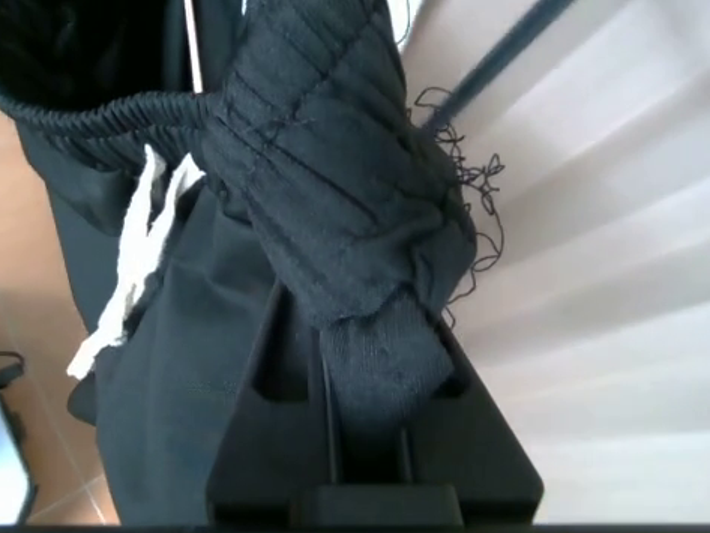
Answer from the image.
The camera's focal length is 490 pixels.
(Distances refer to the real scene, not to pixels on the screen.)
| range the point at [29, 251] to the point at [14, 331] | 18.4 centimetres |
| range the point at [56, 425] to the point at [35, 188] | 55.2 centimetres |
| range the point at [641, 490] to the point at [14, 236] | 138.6 centimetres |
| the point at [35, 188] camera distance | 107.7 centimetres |
| the point at [14, 331] range from camera | 96.4 centimetres |
| depth at the point at [29, 251] | 102.8 centimetres |
